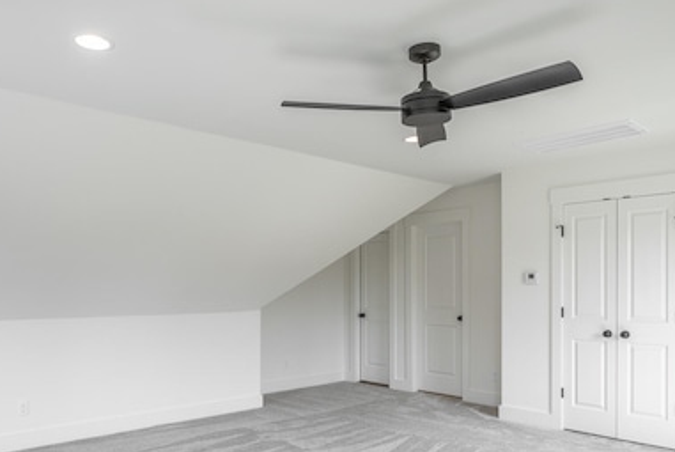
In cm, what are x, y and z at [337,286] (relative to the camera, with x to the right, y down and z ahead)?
(-1, 87, 770)

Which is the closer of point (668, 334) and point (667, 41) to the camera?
point (667, 41)

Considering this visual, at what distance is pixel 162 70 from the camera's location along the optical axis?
282cm

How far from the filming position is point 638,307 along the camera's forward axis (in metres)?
4.68

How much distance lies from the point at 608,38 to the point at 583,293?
9.60 ft

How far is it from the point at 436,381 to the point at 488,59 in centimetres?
471

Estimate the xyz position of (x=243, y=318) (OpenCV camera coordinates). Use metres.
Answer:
(-1.06, 1.05, 6.04)

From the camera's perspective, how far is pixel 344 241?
5.83m

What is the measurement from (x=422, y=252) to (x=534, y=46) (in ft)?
14.3

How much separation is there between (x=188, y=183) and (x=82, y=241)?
0.94m

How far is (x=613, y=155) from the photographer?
16.0ft

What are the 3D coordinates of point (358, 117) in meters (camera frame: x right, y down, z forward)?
(0.13, -0.67, 3.57)

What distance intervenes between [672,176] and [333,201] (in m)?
2.77

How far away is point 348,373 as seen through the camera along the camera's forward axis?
757cm

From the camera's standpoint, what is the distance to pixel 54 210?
3.73 metres

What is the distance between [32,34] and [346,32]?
136 centimetres

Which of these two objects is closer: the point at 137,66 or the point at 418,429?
the point at 137,66

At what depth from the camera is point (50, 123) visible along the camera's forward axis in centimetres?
321

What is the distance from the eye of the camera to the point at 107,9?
226cm

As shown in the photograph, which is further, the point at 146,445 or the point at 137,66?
the point at 146,445

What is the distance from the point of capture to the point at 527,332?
5.29 m
